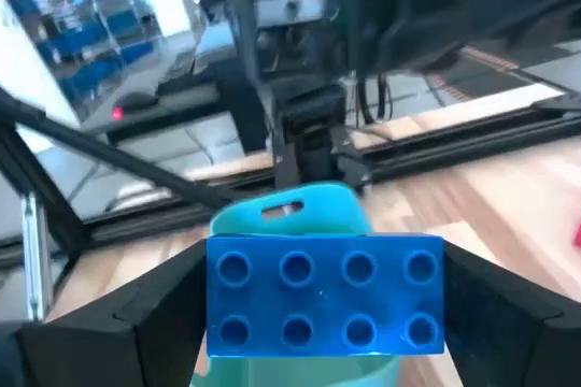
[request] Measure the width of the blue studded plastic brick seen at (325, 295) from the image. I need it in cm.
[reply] I'd say 3.0 centimeters.
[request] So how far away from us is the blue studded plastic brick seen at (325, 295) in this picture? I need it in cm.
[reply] I'd estimate 8.8 centimeters.
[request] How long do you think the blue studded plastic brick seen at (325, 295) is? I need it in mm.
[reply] Somewhere around 60 millimeters.
